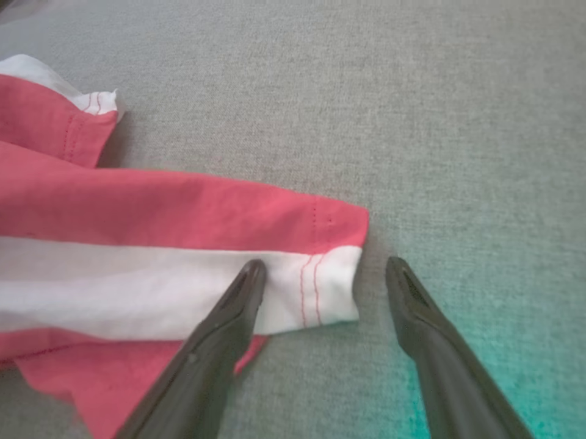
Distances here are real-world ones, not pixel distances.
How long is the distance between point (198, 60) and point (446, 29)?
0.137m

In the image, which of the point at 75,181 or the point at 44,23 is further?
the point at 44,23

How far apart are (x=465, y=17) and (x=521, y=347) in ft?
0.527

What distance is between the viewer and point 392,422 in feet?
0.264

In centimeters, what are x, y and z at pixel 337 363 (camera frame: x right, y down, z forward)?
(1.4, 4.5, 9.1)

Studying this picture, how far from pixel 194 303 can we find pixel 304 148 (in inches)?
3.00

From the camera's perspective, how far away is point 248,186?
108mm

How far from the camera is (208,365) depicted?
67 mm

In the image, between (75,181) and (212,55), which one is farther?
(212,55)

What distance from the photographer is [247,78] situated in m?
0.166

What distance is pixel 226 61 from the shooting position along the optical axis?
0.178 meters

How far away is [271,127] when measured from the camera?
143mm

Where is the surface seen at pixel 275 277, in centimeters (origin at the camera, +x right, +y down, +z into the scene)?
(-0.6, 1.9, 10.0)

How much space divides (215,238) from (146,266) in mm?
25

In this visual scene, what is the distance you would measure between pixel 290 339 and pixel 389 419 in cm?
3.8

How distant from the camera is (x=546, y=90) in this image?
4.63 inches

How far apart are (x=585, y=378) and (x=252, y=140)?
14.6 centimetres

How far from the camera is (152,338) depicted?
0.099 meters

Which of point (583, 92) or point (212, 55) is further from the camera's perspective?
point (212, 55)

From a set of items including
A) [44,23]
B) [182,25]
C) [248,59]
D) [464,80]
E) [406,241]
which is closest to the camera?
[406,241]

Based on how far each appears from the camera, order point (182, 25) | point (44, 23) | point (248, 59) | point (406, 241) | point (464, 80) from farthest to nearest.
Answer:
point (44, 23)
point (182, 25)
point (248, 59)
point (464, 80)
point (406, 241)

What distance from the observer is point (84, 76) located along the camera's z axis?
21.4 cm

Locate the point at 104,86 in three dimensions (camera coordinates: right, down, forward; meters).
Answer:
(-0.115, -0.082, 0.199)
